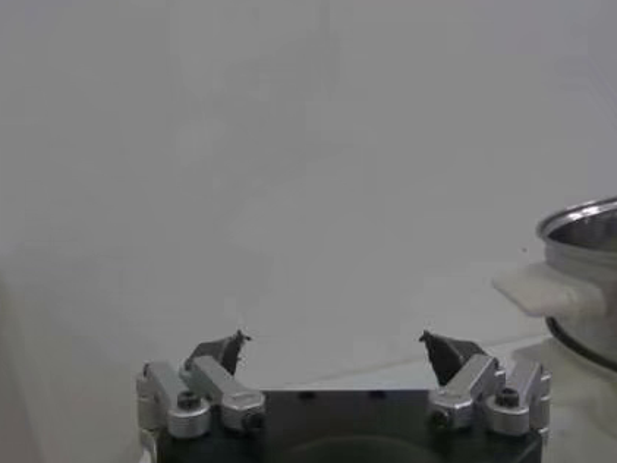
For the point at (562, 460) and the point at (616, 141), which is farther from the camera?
point at (616, 141)
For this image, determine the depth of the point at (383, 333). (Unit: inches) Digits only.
27.9
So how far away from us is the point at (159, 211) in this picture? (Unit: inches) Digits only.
25.7
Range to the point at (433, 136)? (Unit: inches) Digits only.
26.2
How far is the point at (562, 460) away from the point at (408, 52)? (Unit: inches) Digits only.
19.9
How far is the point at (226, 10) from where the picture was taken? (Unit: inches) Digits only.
24.4
